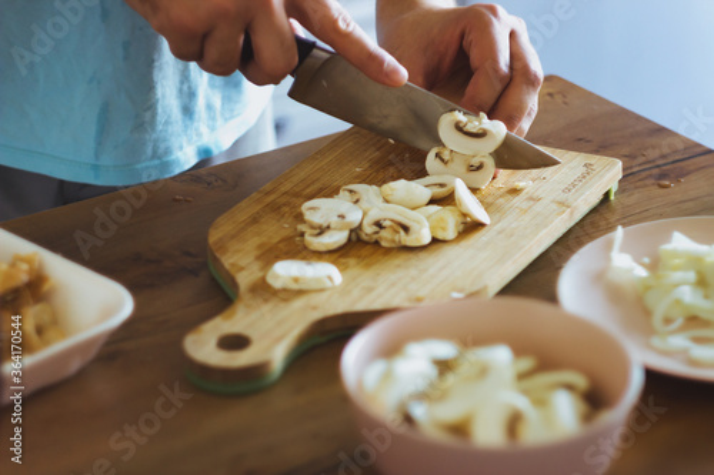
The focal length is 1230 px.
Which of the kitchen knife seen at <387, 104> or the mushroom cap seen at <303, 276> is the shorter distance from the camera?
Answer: mushroom cap
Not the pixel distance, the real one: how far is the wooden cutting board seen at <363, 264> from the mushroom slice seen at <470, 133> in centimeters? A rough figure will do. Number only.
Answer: 14
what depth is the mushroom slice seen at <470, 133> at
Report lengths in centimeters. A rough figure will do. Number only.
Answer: 84
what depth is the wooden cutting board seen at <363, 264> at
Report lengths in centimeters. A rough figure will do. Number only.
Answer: 77
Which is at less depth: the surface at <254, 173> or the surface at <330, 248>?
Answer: surface at <330, 248>
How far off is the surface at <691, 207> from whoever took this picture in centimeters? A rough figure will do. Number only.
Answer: 82
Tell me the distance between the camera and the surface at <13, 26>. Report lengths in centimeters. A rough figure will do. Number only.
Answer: 94
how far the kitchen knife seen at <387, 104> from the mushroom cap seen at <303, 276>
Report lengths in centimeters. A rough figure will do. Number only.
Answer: 18
